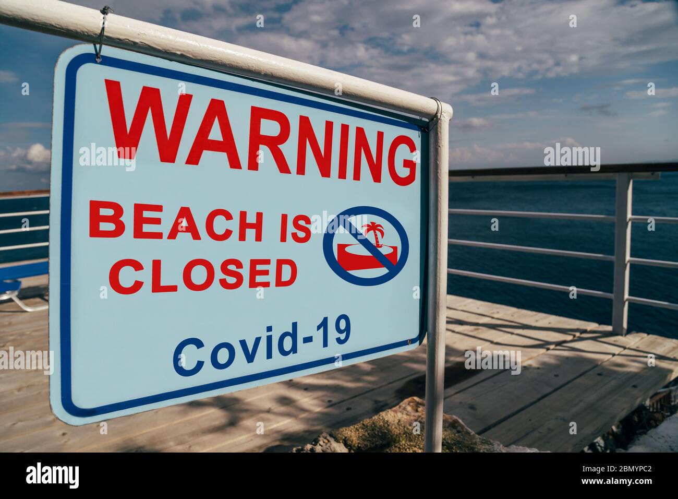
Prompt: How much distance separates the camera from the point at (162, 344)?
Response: 104.3 cm

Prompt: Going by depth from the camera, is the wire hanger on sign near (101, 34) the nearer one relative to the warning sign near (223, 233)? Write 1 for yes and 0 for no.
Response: 1

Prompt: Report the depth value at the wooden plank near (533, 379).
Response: 284.6 cm

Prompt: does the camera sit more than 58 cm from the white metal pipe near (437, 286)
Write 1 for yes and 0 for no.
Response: 1

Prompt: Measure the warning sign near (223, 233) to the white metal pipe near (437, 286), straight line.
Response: 49.4 cm

